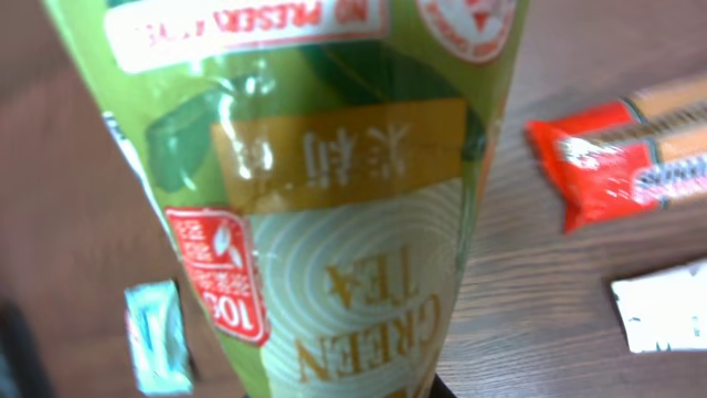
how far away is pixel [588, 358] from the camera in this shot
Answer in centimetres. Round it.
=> around 30 cm
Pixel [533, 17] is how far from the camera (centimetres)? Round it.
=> around 30 cm
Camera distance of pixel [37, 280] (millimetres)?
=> around 529 mm
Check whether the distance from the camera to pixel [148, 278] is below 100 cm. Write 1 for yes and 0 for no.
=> 1
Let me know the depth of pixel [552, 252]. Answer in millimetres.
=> around 304 mm
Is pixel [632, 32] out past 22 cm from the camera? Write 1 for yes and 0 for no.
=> 1
